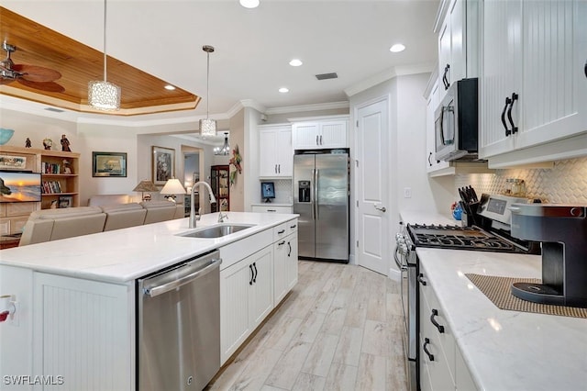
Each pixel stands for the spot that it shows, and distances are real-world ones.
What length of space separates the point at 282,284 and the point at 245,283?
0.80 metres

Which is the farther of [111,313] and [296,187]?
[296,187]

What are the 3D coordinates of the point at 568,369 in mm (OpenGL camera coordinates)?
(558, -353, -558)

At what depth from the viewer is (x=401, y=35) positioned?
284 cm

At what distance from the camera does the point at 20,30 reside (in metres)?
2.93

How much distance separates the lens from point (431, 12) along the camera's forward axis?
8.06 ft

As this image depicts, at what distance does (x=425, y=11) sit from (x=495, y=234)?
1999 millimetres

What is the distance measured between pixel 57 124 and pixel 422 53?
6.82m

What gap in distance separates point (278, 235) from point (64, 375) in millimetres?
1765

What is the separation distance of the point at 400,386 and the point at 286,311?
1.29 meters

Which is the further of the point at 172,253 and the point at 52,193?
the point at 52,193

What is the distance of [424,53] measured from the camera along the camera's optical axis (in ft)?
10.6

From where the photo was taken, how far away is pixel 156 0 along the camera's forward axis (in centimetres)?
228

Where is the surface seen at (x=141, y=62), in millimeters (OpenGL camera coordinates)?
(-1897, 1657, -3434)

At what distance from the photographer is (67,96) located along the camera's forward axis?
17.2ft

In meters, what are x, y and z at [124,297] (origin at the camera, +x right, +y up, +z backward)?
(-0.71, -0.43, -1.15)

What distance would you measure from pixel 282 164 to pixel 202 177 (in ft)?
15.6

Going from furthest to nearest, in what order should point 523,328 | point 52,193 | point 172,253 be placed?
point 52,193
point 172,253
point 523,328

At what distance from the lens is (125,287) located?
1154 mm

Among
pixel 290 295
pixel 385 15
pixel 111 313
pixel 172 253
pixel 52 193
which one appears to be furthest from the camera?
pixel 52 193

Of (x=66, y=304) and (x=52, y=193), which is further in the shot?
(x=52, y=193)

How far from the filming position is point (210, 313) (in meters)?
1.63

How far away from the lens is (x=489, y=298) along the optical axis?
2.96 feet
